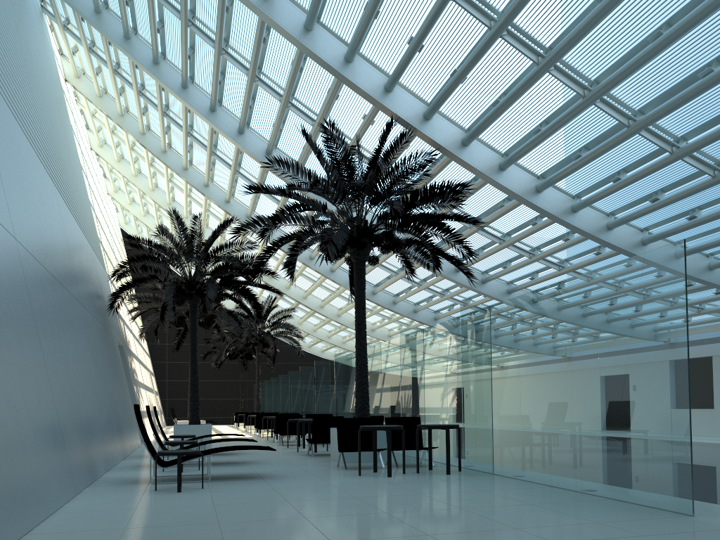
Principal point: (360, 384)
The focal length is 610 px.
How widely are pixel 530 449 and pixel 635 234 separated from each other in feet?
25.9

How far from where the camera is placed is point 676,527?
5.28m

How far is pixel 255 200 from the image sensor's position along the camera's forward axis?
21.8 meters

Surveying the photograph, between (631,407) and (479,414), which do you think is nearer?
(631,407)

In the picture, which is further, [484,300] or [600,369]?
[484,300]

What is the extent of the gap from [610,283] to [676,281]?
98cm

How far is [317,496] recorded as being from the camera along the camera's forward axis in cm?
736

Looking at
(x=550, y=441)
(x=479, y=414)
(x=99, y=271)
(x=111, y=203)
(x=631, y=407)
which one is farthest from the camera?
(x=111, y=203)

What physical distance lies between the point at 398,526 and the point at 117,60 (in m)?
20.0

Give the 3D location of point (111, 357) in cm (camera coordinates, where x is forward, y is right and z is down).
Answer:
(1573, -638, -68)

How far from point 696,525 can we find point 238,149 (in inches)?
673

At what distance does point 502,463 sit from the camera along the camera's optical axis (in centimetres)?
929

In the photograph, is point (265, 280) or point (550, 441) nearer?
point (550, 441)

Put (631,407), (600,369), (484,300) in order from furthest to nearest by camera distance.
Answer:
1. (484,300)
2. (600,369)
3. (631,407)

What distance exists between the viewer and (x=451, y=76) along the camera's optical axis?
11.7 m

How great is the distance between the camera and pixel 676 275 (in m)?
5.99

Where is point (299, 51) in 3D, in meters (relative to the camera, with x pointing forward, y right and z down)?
(12.73, -1.26, -6.90)

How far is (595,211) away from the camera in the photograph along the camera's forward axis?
13.6 metres

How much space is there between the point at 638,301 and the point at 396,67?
761 centimetres

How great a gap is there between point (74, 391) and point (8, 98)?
464cm

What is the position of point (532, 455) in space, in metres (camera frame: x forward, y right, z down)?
(8.48, 2.39, 0.99)

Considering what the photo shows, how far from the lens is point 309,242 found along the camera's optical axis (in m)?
13.7

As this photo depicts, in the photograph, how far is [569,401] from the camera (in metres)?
7.65
